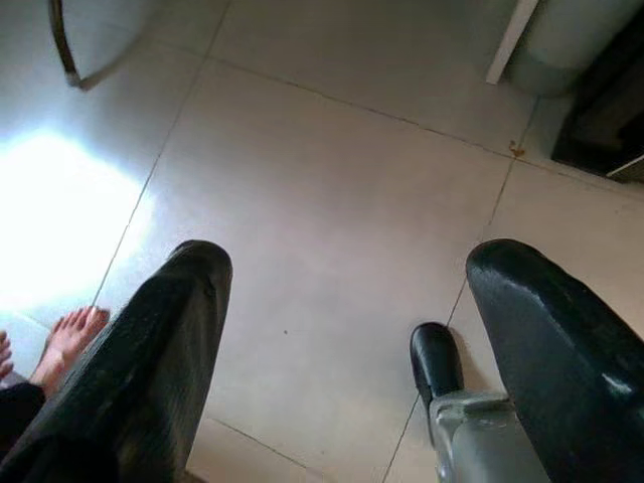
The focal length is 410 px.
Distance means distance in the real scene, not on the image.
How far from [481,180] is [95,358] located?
2.097 ft

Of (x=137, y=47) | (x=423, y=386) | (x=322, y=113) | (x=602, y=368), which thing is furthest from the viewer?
(x=137, y=47)

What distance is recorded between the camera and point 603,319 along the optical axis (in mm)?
65

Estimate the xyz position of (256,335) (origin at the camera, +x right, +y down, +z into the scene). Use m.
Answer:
(-0.113, 0.151, 0.662)

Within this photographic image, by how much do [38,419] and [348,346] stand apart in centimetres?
60.1

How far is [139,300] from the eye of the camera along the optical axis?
7.1 centimetres

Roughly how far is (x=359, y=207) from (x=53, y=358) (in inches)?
22.36

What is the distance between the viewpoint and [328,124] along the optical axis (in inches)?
26.77

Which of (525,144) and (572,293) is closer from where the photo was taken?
(572,293)

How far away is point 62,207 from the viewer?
0.76 metres

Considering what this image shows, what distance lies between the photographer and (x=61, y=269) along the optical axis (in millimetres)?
745

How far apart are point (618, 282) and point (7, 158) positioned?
42.47 inches

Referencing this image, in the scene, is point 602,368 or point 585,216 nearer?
point 602,368

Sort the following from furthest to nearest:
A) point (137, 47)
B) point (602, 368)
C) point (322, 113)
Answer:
1. point (137, 47)
2. point (322, 113)
3. point (602, 368)

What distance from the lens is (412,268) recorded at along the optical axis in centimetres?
63.1

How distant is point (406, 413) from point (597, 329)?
0.61m

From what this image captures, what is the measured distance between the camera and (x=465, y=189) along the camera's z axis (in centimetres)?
62.9

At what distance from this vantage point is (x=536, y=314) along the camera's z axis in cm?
7.2

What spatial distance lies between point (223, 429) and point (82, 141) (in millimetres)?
586

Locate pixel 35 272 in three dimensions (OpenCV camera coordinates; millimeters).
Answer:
(-536, 56, 754)

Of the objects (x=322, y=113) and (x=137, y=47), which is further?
(x=137, y=47)

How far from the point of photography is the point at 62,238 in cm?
75.3

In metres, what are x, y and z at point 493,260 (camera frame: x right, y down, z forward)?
(0.037, 0.004, 0.090)
